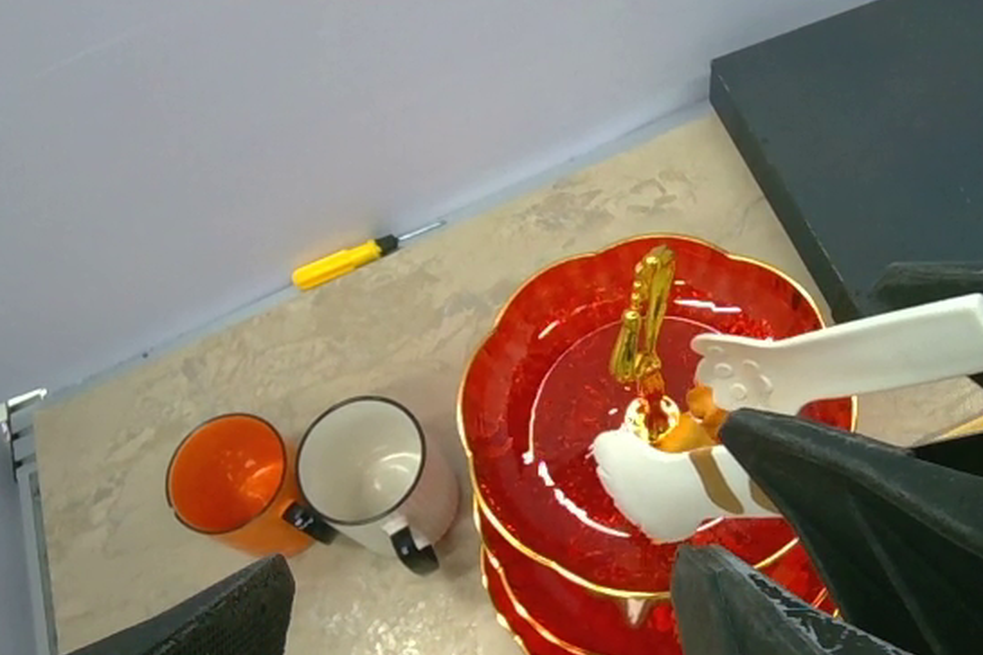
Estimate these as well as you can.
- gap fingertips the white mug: 0.424 m.
